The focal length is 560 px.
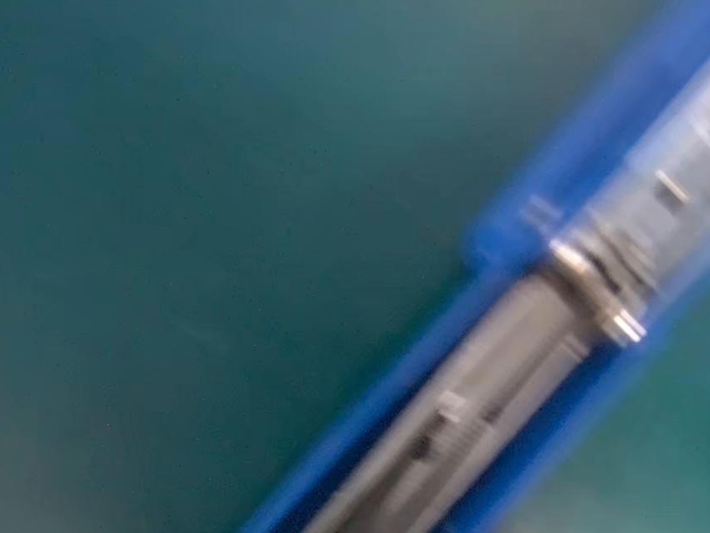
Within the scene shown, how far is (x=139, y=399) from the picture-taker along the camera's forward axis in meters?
0.10

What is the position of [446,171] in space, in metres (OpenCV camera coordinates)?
(0.017, -0.015, 0.106)

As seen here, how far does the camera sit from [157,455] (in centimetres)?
10.0

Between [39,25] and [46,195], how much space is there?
0.02 metres

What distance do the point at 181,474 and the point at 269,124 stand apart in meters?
0.06

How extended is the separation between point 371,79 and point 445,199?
23 mm

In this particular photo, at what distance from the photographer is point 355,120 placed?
106 millimetres

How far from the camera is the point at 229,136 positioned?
0.10m

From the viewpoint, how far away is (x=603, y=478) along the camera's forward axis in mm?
104

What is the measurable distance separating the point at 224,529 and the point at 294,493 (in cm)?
1.3

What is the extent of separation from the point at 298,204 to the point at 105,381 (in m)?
0.04

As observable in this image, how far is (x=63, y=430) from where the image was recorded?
0.10m

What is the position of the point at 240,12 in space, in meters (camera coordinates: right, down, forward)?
(-0.017, -0.037, 0.106)

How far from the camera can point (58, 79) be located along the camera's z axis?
104mm

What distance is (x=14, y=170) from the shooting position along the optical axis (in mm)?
102

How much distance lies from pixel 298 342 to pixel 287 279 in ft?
0.03

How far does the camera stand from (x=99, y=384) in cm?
10.0

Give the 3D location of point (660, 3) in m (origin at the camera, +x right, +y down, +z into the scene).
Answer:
(0.060, -0.047, 0.111)
